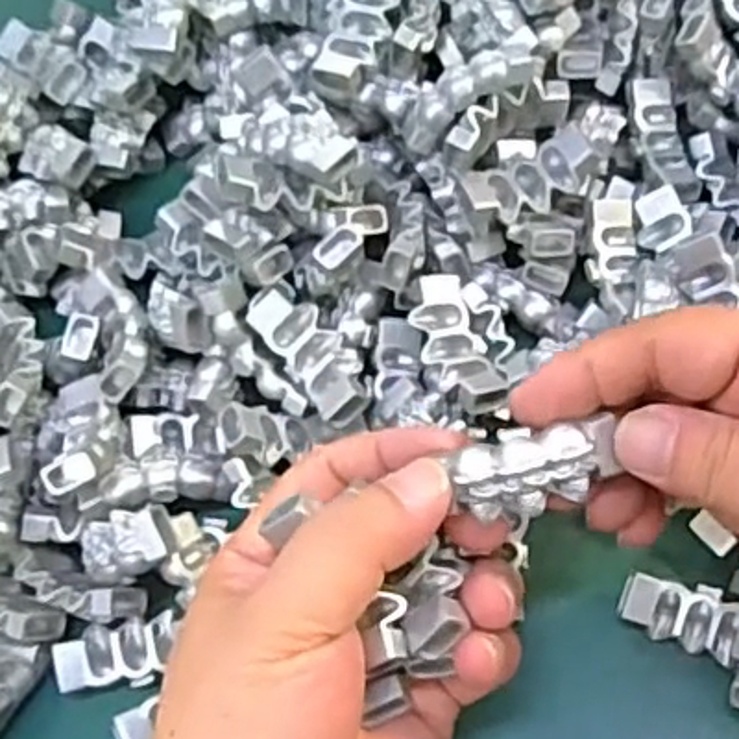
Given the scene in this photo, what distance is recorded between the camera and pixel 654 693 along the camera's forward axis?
0.970 ft

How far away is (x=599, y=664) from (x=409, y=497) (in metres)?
0.105

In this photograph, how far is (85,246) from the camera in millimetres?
387

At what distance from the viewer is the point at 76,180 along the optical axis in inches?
15.32

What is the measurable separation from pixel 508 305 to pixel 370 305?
4.6 cm

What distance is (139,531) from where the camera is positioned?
307 millimetres

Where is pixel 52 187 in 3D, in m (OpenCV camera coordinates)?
(-0.106, -0.061, 0.389)

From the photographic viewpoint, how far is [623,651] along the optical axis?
302 millimetres

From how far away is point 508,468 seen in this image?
0.241 metres

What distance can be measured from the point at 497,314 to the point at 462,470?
0.107m

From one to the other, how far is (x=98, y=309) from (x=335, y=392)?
0.087 meters

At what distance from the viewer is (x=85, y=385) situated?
349 millimetres

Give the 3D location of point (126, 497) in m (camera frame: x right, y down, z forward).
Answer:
(-0.072, 0.040, 0.329)

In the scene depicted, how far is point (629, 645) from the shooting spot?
0.302m

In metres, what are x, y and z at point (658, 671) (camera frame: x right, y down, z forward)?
(0.087, 0.092, 0.298)

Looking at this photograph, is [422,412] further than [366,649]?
Yes

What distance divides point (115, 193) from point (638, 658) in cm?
25.1

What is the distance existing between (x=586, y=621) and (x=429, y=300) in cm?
11.3

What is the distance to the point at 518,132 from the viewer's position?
0.363 meters
